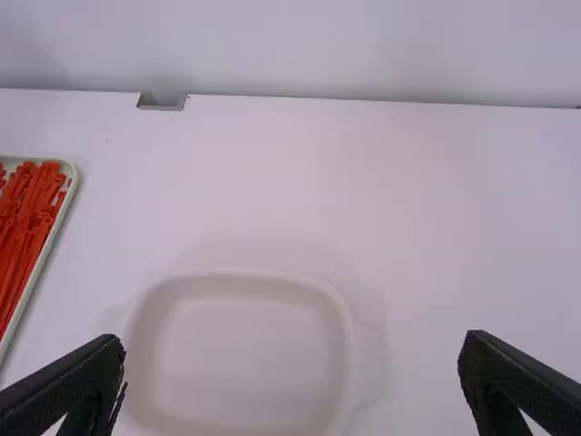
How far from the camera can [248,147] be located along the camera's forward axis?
438 millimetres

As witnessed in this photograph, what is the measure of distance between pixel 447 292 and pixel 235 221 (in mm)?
227

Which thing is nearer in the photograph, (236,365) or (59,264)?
(236,365)

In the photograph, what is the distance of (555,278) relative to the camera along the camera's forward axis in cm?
34.8

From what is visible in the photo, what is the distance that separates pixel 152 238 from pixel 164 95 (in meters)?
0.241

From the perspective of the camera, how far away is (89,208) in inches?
15.74

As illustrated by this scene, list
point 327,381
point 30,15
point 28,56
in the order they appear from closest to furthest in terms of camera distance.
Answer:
point 327,381, point 30,15, point 28,56

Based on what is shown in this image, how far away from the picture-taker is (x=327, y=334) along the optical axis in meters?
0.318

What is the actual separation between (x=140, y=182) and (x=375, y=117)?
0.989 ft

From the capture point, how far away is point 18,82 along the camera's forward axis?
513 millimetres

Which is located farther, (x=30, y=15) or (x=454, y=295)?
(x=30, y=15)

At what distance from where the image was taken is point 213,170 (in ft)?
1.386

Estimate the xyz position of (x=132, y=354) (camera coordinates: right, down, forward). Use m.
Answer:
(-0.133, 0.111, 0.297)

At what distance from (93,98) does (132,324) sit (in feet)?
1.137

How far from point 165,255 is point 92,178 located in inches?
5.71

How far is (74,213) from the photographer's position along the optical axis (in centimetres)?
39.6

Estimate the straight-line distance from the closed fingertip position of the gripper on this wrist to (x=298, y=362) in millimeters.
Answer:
236

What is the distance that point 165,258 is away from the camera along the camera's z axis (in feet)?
1.211

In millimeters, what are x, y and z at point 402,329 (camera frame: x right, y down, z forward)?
(103, 99, 328)

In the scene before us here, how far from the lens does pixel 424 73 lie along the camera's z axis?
1.477 ft

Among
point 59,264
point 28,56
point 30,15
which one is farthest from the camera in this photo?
point 28,56

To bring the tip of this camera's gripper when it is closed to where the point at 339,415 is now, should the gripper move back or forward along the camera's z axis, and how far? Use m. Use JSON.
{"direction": "forward", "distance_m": 0.168}

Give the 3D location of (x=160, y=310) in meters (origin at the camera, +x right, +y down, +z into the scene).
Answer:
(-0.120, 0.081, 0.325)

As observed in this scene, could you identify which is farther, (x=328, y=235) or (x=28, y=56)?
(x=28, y=56)

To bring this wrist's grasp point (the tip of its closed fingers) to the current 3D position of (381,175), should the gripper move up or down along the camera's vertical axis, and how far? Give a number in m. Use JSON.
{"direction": "up", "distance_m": 0.089}

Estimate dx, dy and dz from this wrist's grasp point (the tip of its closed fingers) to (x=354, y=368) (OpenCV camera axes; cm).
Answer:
(4.8, 7.9, 18.3)

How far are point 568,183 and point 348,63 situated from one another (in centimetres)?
29.4
